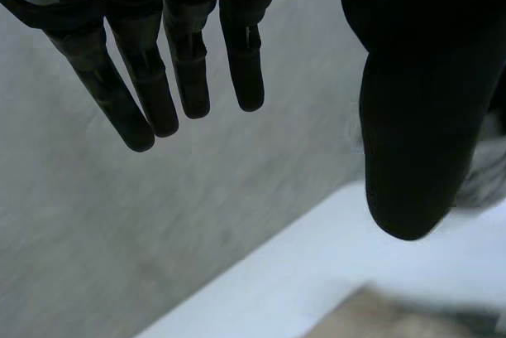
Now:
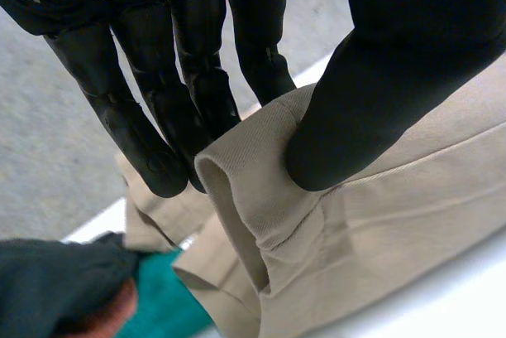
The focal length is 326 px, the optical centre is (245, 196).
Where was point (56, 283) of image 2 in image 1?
out of view
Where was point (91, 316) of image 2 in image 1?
out of view
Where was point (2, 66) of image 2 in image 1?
out of view
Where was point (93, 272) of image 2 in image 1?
out of view
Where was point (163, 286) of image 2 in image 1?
out of view
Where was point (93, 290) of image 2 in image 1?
out of view
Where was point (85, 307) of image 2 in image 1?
out of view
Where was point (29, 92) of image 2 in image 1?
out of view
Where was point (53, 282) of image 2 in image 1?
out of view
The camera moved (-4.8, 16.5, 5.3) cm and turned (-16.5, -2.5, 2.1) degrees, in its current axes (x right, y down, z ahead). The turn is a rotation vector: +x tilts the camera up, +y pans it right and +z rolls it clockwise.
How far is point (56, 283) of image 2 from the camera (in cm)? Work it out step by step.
In image 1: out of view, so can't triangulate
Depth: about 20.2 cm
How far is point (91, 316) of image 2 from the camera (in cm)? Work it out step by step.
In image 1: out of view, so can't triangulate
Depth: about 24.6 cm
